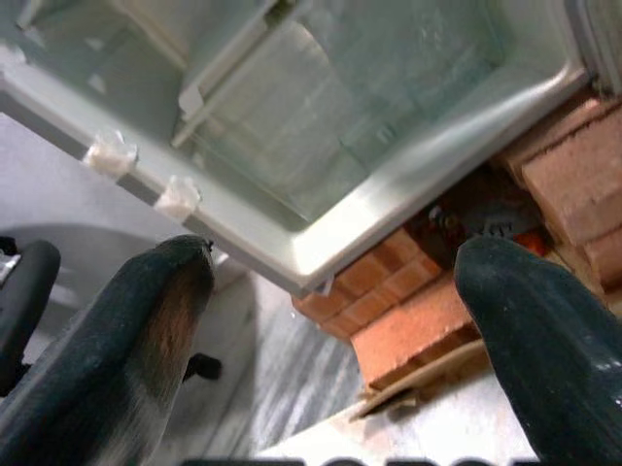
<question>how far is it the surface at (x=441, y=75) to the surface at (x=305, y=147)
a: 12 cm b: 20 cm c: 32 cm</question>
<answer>b</answer>
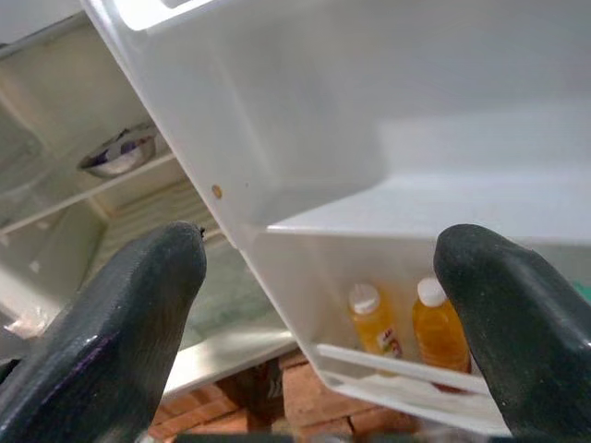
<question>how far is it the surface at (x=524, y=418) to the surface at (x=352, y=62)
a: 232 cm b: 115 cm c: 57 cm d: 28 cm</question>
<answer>d</answer>
